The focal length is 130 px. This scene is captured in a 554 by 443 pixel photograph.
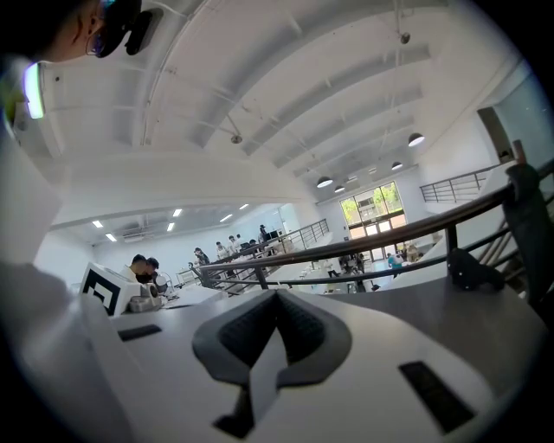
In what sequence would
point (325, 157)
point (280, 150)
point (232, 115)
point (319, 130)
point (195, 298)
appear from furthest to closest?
point (325, 157) → point (280, 150) → point (319, 130) → point (232, 115) → point (195, 298)

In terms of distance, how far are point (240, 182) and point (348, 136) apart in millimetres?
4143

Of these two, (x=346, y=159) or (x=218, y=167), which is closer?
(x=218, y=167)

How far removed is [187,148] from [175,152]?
0.330 m

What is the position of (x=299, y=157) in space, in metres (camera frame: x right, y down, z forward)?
(0.840, -2.658, 4.722)

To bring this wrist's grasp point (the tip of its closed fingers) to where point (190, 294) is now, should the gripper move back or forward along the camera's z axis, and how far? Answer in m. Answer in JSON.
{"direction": "forward", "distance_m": 1.363}

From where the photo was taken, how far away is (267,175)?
4.584m

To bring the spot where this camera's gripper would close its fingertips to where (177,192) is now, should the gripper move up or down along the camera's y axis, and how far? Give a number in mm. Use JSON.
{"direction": "up", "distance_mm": 689}

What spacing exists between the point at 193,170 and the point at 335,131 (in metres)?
4.303

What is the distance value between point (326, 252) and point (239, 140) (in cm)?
230.8

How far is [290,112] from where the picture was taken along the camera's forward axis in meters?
2.731

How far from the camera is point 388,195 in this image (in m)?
5.291

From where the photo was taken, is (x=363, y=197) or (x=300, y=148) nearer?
(x=300, y=148)

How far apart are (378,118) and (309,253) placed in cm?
530.2

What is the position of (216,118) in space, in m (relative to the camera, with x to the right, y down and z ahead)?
(-1.252, -2.177, 2.103)

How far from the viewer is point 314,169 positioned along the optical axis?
5410 millimetres

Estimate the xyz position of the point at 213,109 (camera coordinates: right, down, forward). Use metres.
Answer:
(-1.289, -2.310, 1.948)

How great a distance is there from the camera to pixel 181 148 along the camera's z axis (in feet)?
7.426

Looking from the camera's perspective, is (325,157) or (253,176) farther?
(325,157)

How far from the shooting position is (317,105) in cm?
258.8

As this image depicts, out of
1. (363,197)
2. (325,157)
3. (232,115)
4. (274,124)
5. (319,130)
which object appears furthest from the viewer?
(363,197)

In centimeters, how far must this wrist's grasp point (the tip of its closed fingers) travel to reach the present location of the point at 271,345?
58.8

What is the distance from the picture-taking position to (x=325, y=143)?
13.665 feet

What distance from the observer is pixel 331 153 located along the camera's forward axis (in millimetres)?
4810

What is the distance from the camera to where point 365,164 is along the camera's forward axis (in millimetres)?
5338

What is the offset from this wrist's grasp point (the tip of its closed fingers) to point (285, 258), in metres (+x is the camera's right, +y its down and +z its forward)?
(0.059, 0.192, 0.854)

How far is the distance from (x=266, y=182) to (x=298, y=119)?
2209 millimetres
